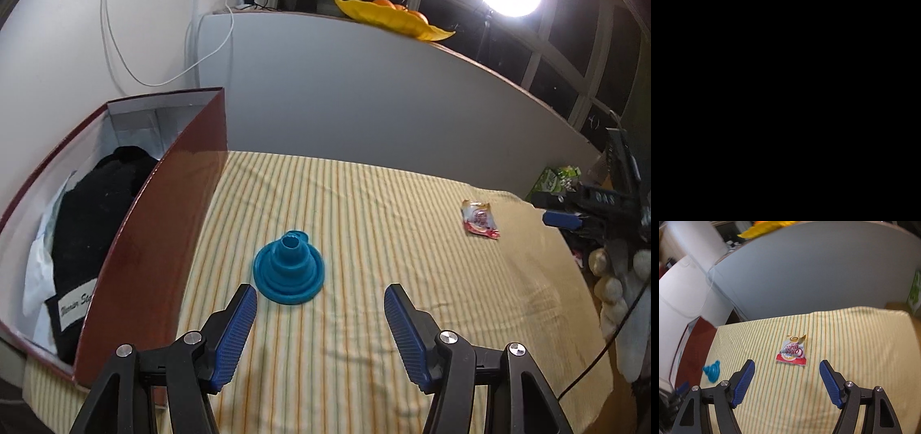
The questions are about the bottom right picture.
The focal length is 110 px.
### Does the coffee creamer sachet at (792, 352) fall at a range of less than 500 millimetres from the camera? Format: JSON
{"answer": true}

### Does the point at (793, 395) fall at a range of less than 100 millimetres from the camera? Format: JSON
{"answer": false}

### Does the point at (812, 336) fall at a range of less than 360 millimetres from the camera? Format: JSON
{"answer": true}

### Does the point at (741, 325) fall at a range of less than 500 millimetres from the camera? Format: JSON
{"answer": true}

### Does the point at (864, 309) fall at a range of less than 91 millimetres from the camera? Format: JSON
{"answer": false}

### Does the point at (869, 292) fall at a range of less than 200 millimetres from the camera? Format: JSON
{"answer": false}

